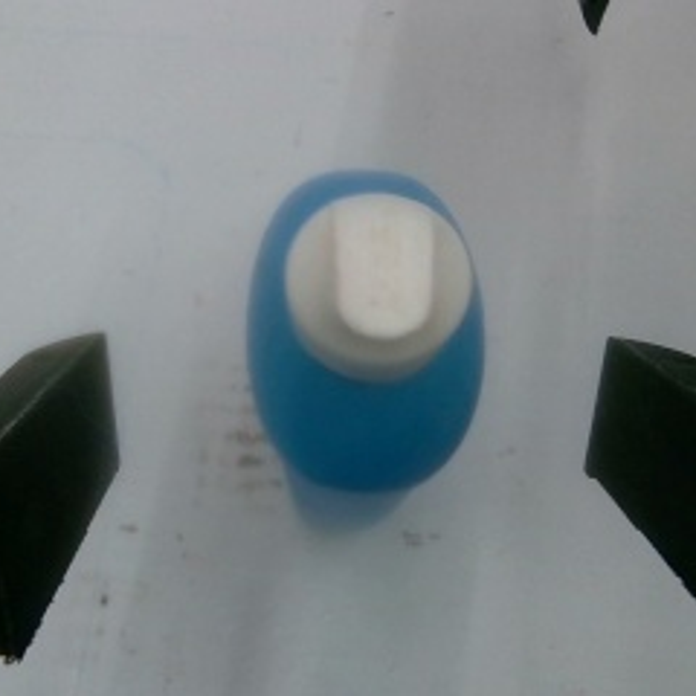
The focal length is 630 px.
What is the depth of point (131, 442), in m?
0.292
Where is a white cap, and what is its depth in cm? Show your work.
Location: (378, 265)
Opposite edges: (309, 350), (440, 218)
Span in the image = √((440 − 309)² + (350 − 218)²) = 186 px
True span ≈ 3.2 cm
Depth = focal length × true span / span in the image = 630 × 3.2 / 186 = 10.8 cm
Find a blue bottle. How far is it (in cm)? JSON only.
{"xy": [363, 311], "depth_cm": 9.9}
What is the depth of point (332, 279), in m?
0.103
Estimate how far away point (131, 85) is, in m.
0.352
